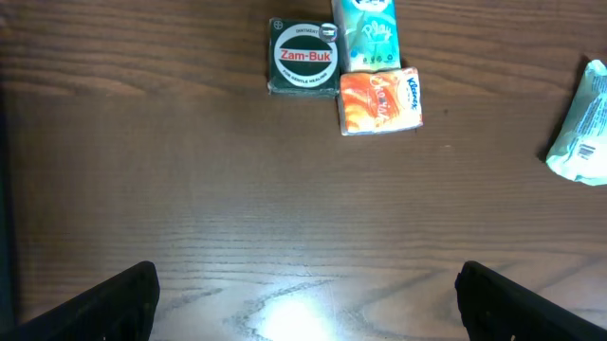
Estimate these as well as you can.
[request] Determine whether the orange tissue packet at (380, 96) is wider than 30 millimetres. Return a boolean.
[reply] true
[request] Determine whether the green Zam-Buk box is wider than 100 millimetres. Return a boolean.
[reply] false
